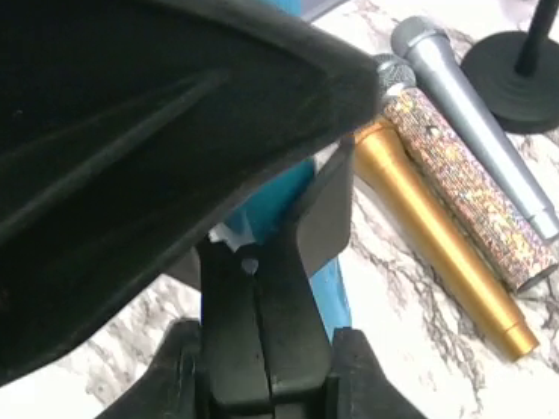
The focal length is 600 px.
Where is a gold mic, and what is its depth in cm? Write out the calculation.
Position in the image: (382, 164)
Edges: (422, 256), (460, 229)
Span in pixels = √((460 - 422)² + (256 - 229)²) = 47 px
True span ≈ 3.5 cm
Depth = focal length · true span / span in pixels = 600 · 3.5 / 47 = 44.7 cm
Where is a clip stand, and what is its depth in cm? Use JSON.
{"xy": [523, 73], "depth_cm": 51.3}
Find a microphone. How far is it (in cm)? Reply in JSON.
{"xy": [423, 43], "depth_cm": 50.4}
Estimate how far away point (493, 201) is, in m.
0.442
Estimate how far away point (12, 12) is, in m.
0.066
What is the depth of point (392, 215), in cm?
48.4
